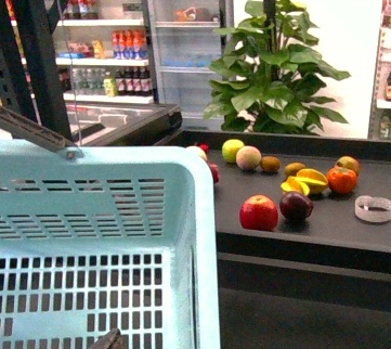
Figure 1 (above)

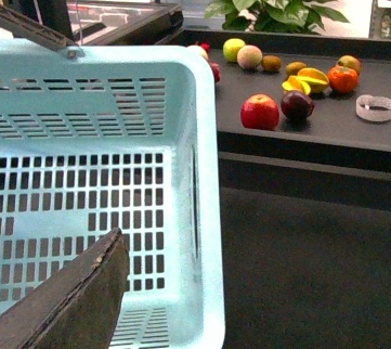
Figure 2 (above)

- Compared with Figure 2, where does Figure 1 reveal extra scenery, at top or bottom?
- top
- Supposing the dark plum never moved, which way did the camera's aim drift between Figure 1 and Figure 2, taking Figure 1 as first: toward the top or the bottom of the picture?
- the bottom
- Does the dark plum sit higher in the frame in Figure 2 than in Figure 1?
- yes
